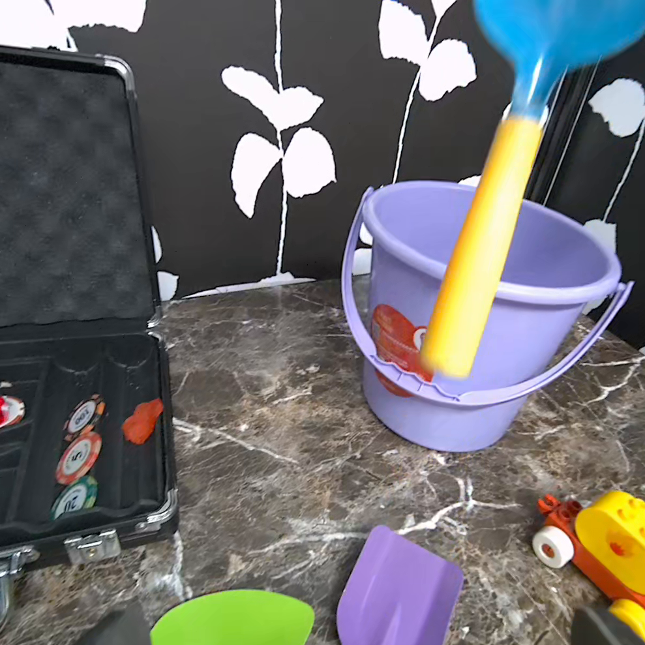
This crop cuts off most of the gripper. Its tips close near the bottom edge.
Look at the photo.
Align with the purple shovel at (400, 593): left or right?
right
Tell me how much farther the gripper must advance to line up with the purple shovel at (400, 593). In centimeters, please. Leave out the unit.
14.6
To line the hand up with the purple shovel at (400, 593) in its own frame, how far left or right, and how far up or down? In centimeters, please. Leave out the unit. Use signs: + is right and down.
[3.0, 17.2]
